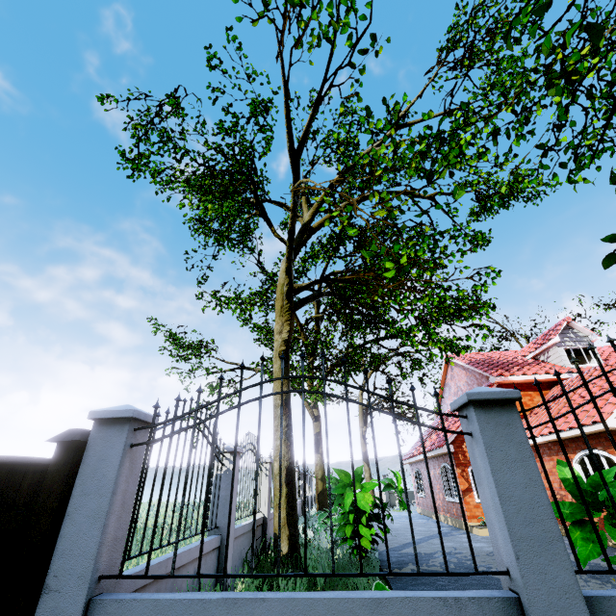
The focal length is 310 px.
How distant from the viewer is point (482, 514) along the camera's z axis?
1322cm

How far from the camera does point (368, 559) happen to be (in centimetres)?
773

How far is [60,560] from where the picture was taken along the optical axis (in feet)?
7.57

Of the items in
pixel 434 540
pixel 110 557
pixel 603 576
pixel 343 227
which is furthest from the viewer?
pixel 343 227

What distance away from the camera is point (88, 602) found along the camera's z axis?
7.23 feet

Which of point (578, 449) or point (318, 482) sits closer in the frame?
point (578, 449)

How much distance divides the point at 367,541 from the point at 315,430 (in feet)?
32.4

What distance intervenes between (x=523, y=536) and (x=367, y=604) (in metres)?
1.16

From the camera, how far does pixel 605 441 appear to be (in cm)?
955

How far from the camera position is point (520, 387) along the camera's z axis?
51.4 feet

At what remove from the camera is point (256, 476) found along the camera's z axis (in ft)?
8.40

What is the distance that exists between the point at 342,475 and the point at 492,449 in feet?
20.9

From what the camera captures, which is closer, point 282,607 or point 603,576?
point 282,607

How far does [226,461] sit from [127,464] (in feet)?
10.5

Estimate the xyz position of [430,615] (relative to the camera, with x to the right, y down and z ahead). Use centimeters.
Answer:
(81, 202, 203)

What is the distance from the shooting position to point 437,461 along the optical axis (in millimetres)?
16672

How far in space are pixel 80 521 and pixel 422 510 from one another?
920 inches

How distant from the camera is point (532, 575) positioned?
2.01 metres

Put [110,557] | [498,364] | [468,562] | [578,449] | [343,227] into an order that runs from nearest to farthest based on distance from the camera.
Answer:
[110,557] → [468,562] → [578,449] → [343,227] → [498,364]

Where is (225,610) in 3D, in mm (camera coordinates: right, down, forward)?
(-567, 2085, 2121)

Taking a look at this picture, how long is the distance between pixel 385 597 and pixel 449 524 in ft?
56.6

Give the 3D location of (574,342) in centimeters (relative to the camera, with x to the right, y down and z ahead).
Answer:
(1430, 184, 1655)

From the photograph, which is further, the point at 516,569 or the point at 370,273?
the point at 370,273
